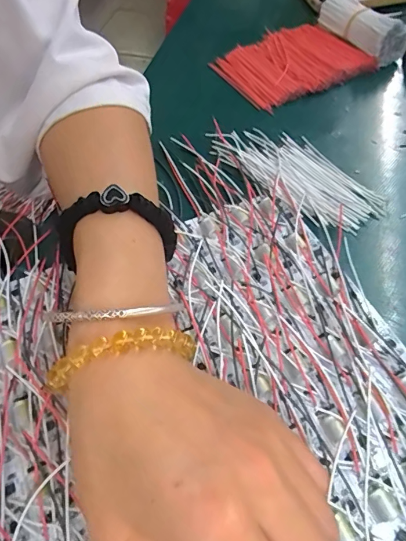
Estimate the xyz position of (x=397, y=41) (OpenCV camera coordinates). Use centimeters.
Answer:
(18.3, -21.6, 39.1)

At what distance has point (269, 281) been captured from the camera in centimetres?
25.1

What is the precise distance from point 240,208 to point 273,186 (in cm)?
3.6

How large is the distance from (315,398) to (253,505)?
0.095 m

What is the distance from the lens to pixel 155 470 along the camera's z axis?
0.428 feet

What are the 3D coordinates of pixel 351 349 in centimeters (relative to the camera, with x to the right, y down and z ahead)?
(7.9, 4.2, 22.2)

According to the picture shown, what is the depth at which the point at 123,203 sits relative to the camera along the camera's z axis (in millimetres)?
207

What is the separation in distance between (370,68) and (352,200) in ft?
0.598

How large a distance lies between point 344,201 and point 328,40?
222 millimetres

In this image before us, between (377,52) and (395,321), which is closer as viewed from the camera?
(395,321)

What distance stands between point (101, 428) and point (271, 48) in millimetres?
387

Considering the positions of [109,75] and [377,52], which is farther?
[377,52]

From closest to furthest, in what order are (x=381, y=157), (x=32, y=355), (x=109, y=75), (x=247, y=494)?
(x=247, y=494) < (x=32, y=355) < (x=109, y=75) < (x=381, y=157)

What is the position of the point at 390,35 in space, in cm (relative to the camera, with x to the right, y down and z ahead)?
(17.4, -21.9, 38.8)

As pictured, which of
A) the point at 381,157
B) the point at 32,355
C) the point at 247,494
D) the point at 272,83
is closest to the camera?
the point at 247,494

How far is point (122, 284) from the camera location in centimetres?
18.2

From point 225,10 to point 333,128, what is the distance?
127.5 cm

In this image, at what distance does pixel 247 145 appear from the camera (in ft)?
1.076

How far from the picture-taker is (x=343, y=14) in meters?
0.412

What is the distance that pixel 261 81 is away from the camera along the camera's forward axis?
379mm

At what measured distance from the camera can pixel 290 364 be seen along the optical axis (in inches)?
8.48

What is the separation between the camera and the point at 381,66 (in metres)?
0.395

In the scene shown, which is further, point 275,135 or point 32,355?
point 275,135
